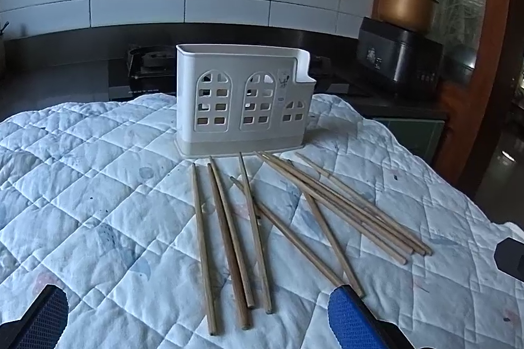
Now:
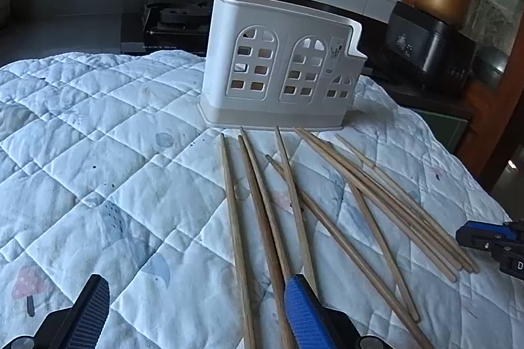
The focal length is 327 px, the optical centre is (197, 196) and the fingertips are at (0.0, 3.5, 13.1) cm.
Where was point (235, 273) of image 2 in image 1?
[200, 267]
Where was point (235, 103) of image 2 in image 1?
[203, 137]
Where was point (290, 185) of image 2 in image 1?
[249, 198]
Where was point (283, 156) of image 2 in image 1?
[244, 176]
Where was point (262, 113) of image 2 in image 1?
[227, 142]
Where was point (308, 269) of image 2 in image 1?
[261, 261]
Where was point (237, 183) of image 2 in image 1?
[205, 201]
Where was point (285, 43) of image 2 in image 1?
[238, 81]
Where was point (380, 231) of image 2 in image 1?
[330, 228]
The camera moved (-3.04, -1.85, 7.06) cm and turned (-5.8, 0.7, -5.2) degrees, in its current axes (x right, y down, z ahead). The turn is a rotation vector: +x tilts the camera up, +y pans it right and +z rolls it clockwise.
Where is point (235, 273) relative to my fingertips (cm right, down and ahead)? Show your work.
Match in image 1: (200, 267)
Lens distortion: small
With the camera's turn undone = (200, 267) rotated by (5.8, -0.7, 5.2) degrees = (191, 233)
Disparity in x = 191 - 235 = -44 px
Pixels from centre = 191 - 197 = -6 px
Depth = (focal length × move right - pixels from centre × move ahead) / disparity = (327 × (-3.04) - (-6) × 7.06) / (-44) = (-994.08 - (-42.36)) / (-44) = -951.72 / (-44) = 21.6 cm
Right of the camera = (x - centre x) × depth / focal length = (235 - 197) × 21.6 / 327 = 2.5 cm
Down from the camera = (y - centre y) × depth / focal length = (273 - 196) × 21.6 / 327 = 5.1 cm
Offset = (right, down, depth) - fingertips = (2.5, 5.1, 21.6) - (0.0, 3.5, 13.1) = (2.5, 1.6, 8.5) cm
If I closed now, would that point be between the fingertips? no
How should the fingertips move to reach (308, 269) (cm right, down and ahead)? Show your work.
Match in image 1: (261, 261)
Lens distortion: too large to triangulate
Estimated depth ≈ 21.6 cm
Right of the camera ≈ 7.8 cm
Down from the camera ≈ 5.1 cm
Offset = (right, down, depth) - fingertips = (7.8, 5.1, 21.6) - (0.0, 3.5, 13.1) = (7.8, 1.6, 8.5) cm
If I closed now, would that point be between the fingertips? no
